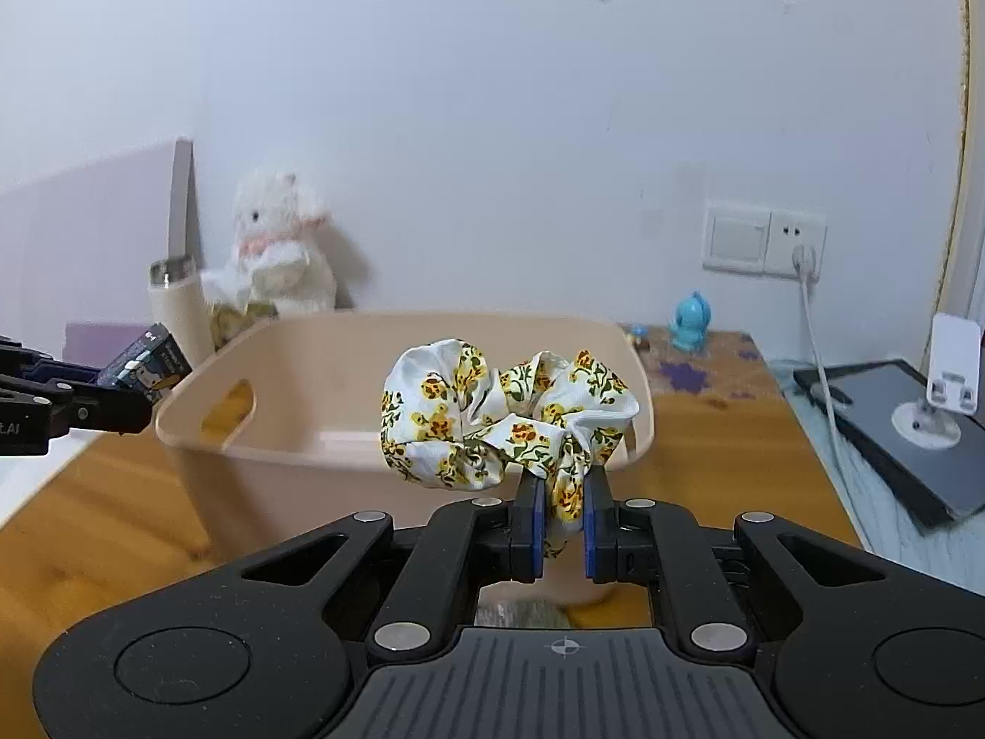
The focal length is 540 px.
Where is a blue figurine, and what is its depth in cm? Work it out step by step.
Location: (690, 322)
Endpoints: (683, 352), (697, 292)
Size in pixels = √((697 - 683)² + (352 - 292)²) = 62 px
Actual size ≈ 7.8 cm
Distance from the camera = focal length × actual size / size in pixels = 540 × 7.8 / 62 = 67.9 cm
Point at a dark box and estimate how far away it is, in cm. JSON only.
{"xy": [144, 365], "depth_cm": 18.6}
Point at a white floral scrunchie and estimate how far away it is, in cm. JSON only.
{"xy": [496, 419], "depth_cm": 14.7}
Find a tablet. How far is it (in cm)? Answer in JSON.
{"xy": [889, 460], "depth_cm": 52.4}
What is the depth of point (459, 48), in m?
0.609
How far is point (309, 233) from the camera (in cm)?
65.2
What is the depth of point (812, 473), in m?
0.436
